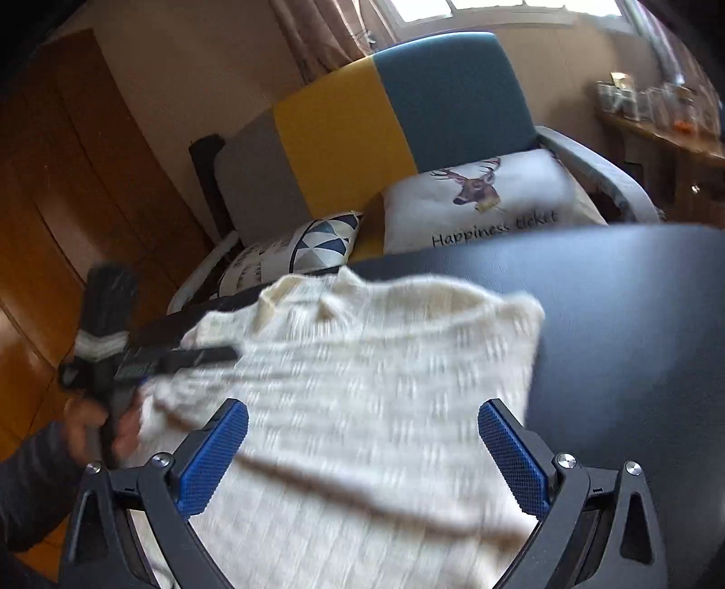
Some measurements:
Note to self: check how much farther the point at (441, 169) is from the camera than the point at (139, 445). Use millimetres. Just the number. Answer: 435
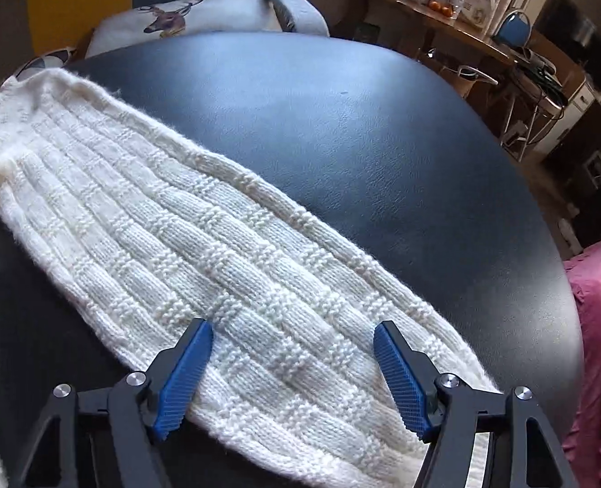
Note to self: check how much farther the point at (443, 225) is from the camera than the point at (93, 168). Use millimetres. Just the number. Answer: 33
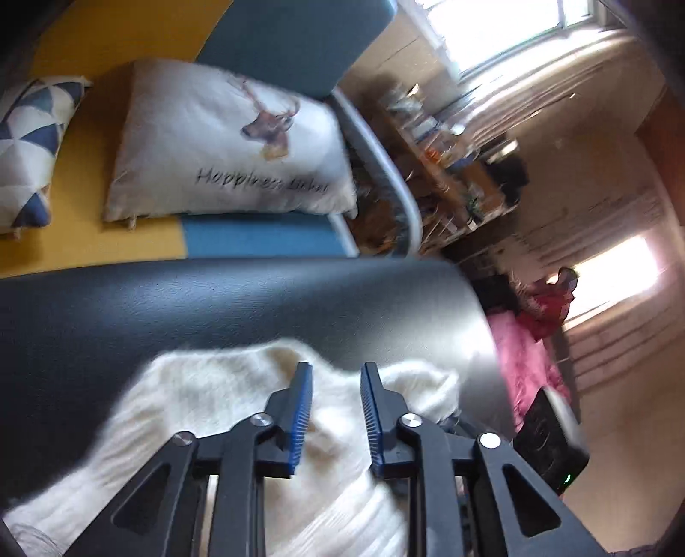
Note to self: check how much farther the point at (283, 77) is from the camera than the point at (395, 484). Use millimetres. Just the number. Answer: 201
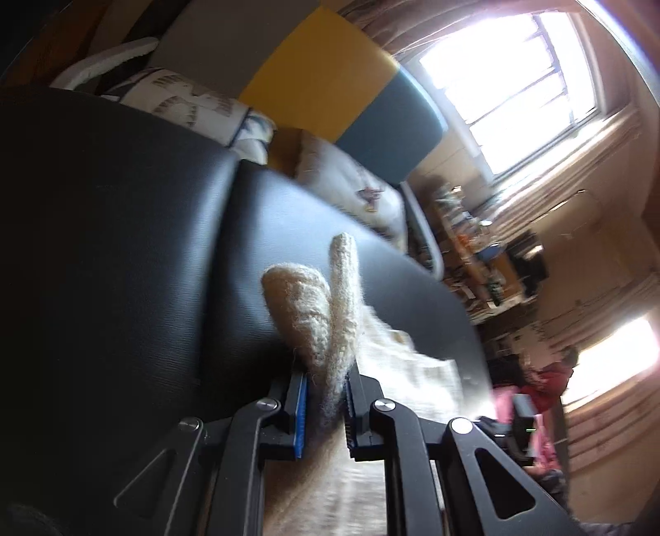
Note to self: check how much farther the point at (480, 161) is from the camera than the point at (251, 100). Use millimetres. Just the number. Answer: 632
